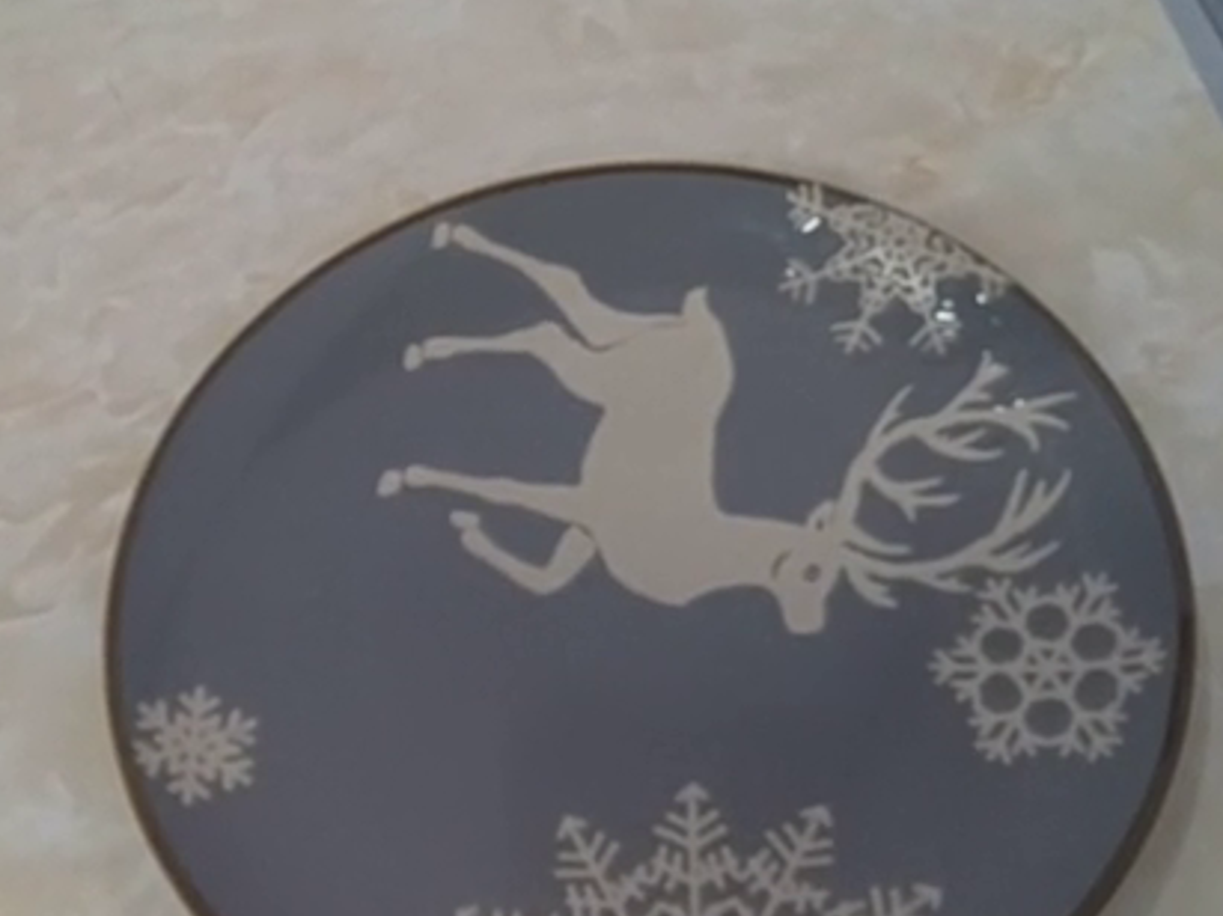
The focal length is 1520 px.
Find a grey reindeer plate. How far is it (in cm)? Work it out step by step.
Position in the image: (653, 605)
Edges: (108, 643), (1191, 643)
Apparent span = 1191 - 108 = 1083 px
True span ≈ 21.0 cm
Depth = focal length * true span / apparent span = 1520 * 21.0 / 1083 = 29.5 cm
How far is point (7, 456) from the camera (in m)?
0.36
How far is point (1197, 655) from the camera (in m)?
0.29
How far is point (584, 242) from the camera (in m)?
0.34
